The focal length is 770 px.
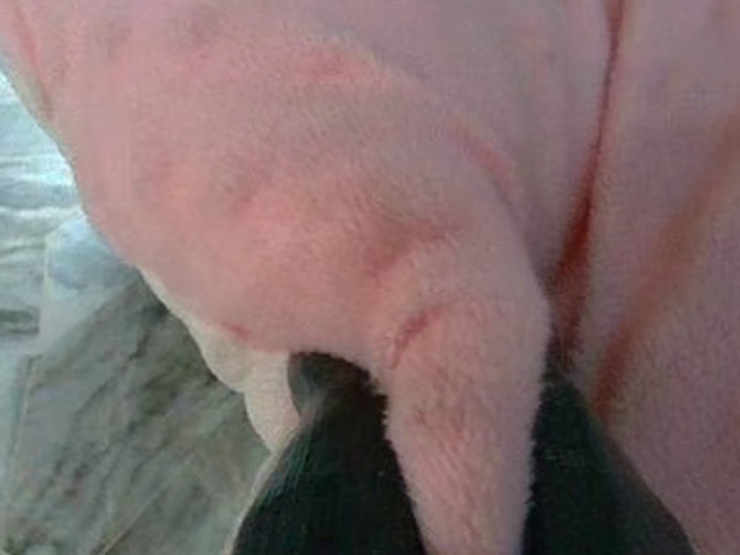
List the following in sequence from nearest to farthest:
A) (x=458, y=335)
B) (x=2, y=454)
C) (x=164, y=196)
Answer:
(x=458, y=335) < (x=164, y=196) < (x=2, y=454)

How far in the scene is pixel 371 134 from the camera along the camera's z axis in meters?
0.075

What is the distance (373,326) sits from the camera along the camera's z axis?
66 mm

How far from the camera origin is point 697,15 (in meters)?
0.121

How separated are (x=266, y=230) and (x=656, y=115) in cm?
6.9

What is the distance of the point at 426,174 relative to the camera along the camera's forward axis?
0.072 metres

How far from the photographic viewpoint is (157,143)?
8.5cm

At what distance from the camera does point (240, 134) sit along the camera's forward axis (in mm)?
78

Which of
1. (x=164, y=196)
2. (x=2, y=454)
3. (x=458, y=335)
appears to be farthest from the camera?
(x=2, y=454)

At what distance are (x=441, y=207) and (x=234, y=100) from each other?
0.086 feet

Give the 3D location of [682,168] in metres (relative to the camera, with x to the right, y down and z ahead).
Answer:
(0.044, -0.015, 0.107)

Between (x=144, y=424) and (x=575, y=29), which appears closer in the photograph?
(x=575, y=29)

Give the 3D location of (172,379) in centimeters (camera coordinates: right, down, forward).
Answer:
(-28.5, 14.9, 109.9)

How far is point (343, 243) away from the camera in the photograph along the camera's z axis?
0.223 feet

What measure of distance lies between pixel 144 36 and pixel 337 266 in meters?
0.045

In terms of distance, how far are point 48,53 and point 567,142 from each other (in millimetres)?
78

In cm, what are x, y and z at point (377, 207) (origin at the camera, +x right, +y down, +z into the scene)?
(0.1, -0.6, 6.8)

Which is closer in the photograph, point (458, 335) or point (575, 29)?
point (458, 335)

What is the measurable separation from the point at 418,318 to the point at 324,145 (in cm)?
2.1

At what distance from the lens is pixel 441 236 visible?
0.067m

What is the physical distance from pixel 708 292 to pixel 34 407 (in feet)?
3.529

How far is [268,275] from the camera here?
0.073 m

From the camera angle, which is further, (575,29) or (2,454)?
(2,454)
